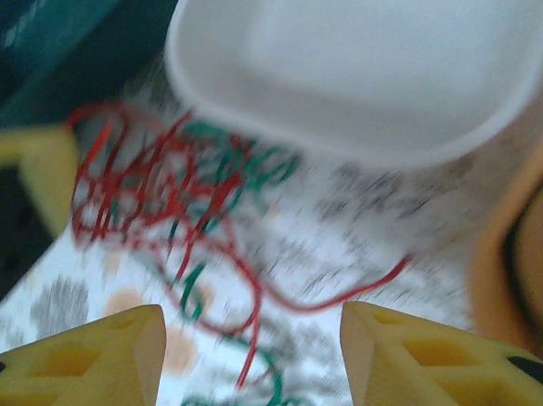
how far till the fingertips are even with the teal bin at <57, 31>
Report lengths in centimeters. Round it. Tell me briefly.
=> 27 centimeters more.
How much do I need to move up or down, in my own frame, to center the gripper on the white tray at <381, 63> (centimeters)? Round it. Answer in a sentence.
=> You need 5 centimeters up.
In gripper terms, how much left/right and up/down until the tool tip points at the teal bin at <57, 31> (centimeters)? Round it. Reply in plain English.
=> Needs 17 centimeters left and 6 centimeters up to point at the teal bin at <57, 31>.
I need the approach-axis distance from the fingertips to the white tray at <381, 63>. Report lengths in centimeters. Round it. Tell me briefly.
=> The white tray at <381, 63>: 15 centimeters.
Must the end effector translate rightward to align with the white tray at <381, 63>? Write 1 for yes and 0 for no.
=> 1
